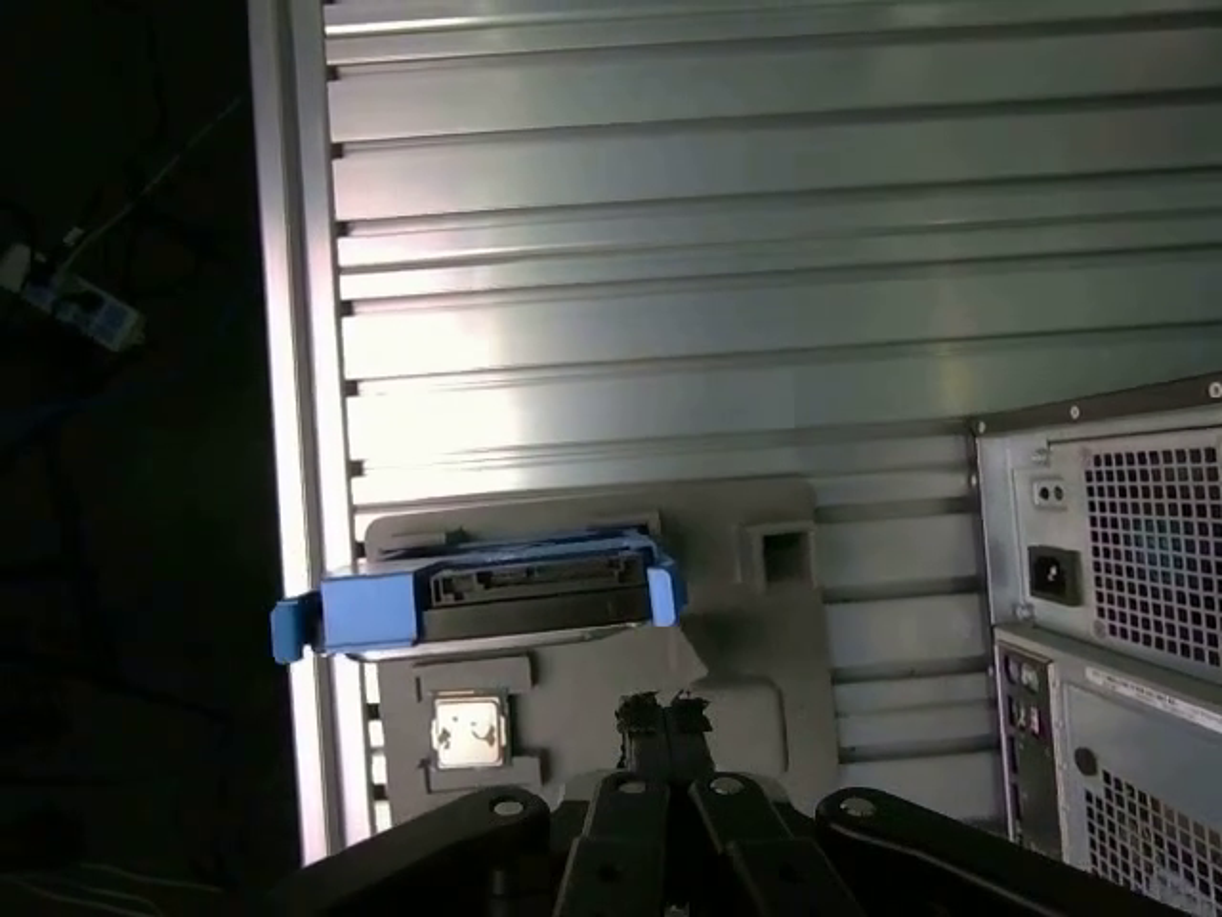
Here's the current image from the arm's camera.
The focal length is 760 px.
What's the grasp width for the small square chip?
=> 3.6 cm
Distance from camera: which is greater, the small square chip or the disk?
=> the small square chip
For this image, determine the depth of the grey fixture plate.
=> 36.5 cm
